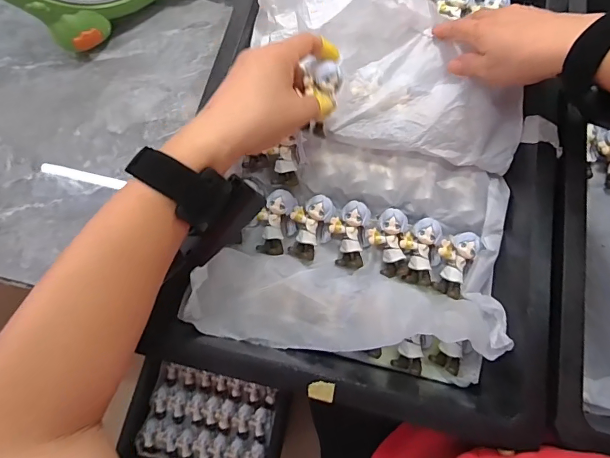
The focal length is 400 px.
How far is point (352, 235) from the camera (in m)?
0.38
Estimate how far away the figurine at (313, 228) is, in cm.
39.7
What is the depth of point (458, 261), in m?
0.38
